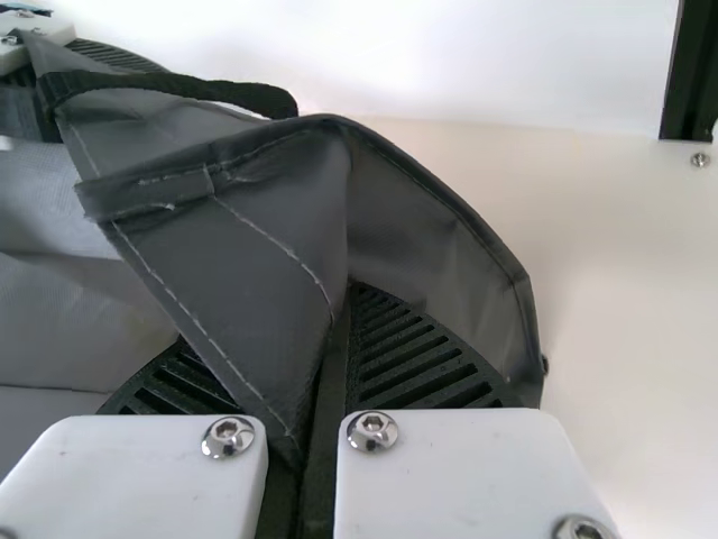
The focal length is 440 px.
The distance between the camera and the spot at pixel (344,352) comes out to 9.4 cm.
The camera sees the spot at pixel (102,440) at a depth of 6.5 cm.
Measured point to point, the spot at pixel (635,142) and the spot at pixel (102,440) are 48.1 cm apart.
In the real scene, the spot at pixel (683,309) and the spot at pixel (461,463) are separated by 36.9 cm, point to point.
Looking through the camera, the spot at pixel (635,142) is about 41.3 cm away.
